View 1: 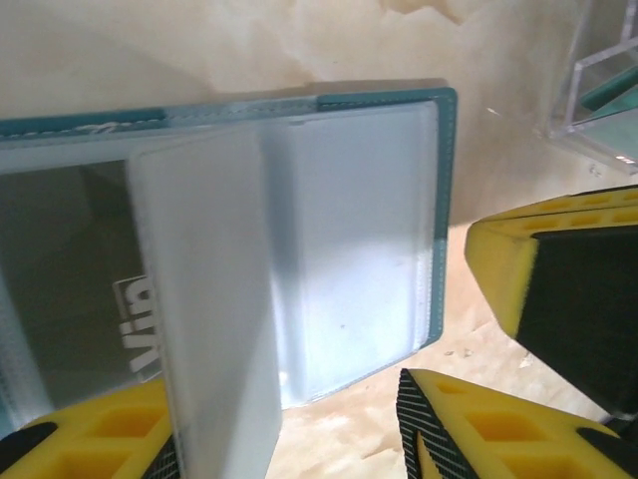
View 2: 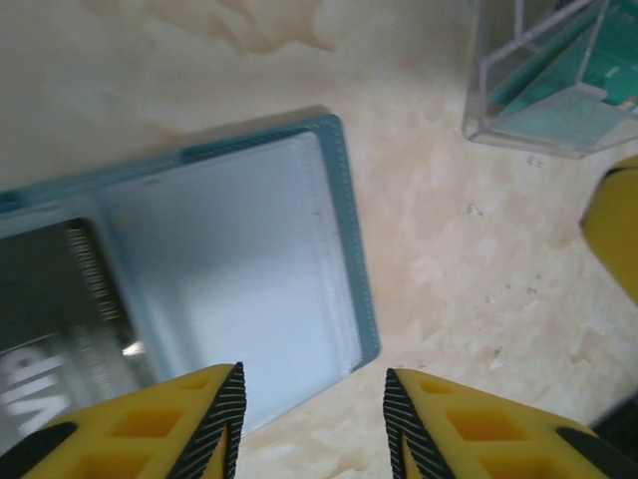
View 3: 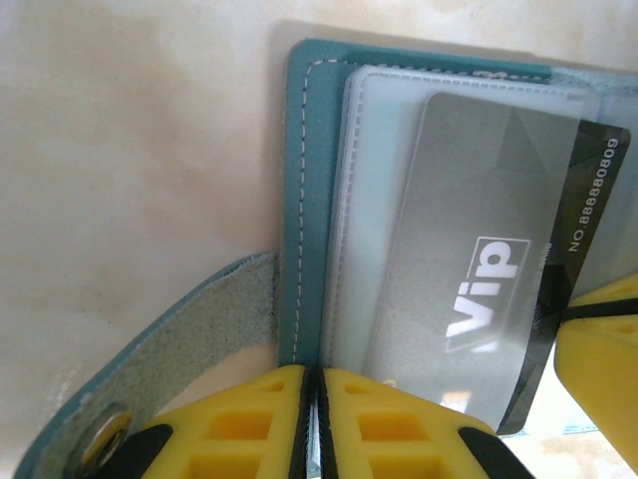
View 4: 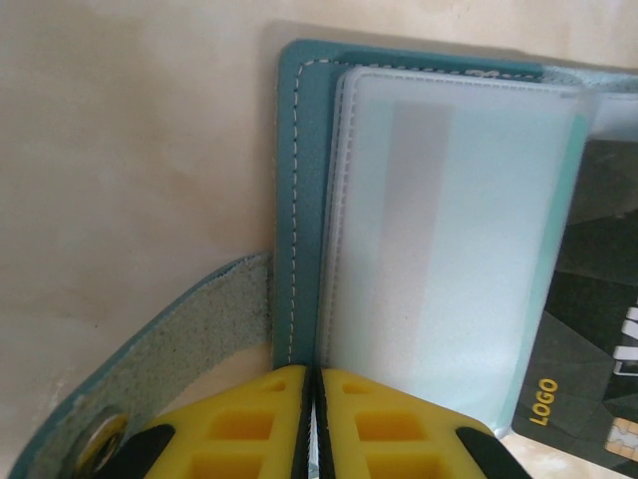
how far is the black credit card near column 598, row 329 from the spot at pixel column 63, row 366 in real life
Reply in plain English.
12.8 cm

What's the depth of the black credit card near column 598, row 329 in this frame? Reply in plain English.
The black credit card near column 598, row 329 sits about 10.1 cm away.

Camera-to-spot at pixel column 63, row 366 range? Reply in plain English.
Looks like 8.0 cm.

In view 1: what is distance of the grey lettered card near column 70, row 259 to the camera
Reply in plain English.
It's 8.6 cm away.

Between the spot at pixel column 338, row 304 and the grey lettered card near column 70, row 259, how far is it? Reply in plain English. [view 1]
About 7.9 cm.

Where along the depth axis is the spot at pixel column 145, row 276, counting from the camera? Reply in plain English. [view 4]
Somewhere near 7.9 cm.

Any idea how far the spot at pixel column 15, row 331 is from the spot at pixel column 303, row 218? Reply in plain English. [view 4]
I'd say 6.0 cm.

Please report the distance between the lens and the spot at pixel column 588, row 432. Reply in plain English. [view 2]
6.3 cm from the camera.

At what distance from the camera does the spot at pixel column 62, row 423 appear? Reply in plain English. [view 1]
Maybe 6.4 cm.

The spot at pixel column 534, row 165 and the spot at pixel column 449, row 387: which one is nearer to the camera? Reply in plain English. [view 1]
It looks like the spot at pixel column 449, row 387 is nearer.

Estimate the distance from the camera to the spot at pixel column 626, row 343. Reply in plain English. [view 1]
10.1 cm or so.

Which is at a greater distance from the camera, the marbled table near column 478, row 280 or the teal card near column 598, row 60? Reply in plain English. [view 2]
The more distant is the marbled table.

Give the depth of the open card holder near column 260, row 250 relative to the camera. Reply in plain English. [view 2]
Its depth is about 13.1 cm.

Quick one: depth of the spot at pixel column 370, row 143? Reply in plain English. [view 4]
7.4 cm.

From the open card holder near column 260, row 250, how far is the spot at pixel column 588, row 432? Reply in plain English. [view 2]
Close to 9.6 cm.

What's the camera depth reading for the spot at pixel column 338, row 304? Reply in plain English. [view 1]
Estimated at 13.2 cm.

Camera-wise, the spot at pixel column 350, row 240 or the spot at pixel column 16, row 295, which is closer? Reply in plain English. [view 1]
The spot at pixel column 16, row 295 is nearer.

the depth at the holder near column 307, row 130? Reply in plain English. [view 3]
Around 7.3 cm.

